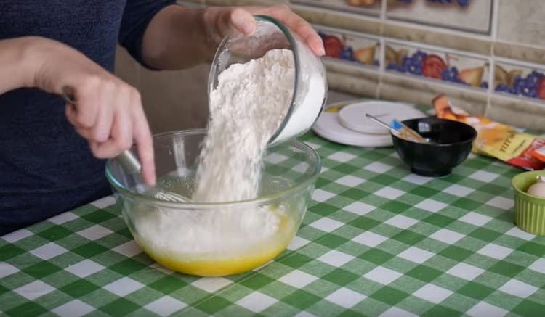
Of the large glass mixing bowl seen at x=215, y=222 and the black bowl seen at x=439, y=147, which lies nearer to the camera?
the large glass mixing bowl
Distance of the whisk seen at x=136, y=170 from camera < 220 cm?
yes
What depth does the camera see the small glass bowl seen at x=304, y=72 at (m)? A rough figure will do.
1.34 m
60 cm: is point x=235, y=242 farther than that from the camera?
yes
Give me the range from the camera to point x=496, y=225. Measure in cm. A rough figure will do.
146 cm
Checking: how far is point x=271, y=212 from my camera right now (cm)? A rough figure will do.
134 cm
